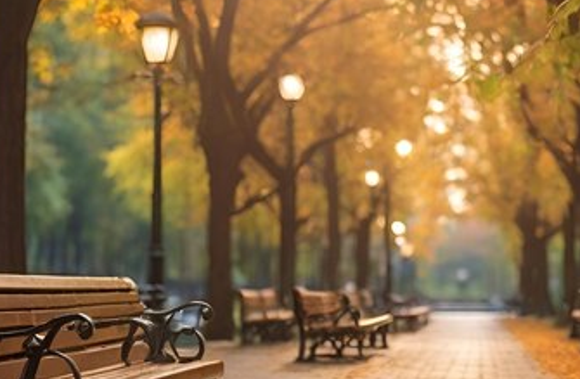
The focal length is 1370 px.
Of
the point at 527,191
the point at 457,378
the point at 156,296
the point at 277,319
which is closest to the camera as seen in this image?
the point at 457,378

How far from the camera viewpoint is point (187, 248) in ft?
249

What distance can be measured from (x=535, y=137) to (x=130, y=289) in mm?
24819

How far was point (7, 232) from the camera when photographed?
46.5ft

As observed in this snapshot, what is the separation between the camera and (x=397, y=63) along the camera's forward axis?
106ft

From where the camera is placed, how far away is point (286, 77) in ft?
80.3

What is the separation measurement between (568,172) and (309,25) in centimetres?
1043

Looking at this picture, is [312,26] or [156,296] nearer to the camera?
[156,296]

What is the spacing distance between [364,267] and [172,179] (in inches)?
275

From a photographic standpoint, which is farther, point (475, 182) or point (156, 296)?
point (475, 182)

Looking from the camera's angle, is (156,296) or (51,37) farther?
(51,37)

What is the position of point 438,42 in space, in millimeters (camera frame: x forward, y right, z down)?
(29409, 3200, -3165)

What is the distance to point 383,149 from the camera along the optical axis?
3991cm

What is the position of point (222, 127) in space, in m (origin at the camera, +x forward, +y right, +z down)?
(26.15, -1.28, -1.18)

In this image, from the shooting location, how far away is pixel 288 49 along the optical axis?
27244 mm

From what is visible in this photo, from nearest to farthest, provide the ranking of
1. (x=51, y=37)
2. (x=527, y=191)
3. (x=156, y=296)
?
(x=156, y=296) < (x=527, y=191) < (x=51, y=37)

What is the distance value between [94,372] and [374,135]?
3132cm

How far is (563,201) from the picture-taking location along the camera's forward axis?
44698mm

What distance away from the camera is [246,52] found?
96.4ft

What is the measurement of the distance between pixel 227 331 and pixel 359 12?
281 inches

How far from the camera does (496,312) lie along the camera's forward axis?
6737cm

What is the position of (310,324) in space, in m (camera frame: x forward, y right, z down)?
(20.53, 0.31, 2.02)

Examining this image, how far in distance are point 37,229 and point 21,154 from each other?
4896cm
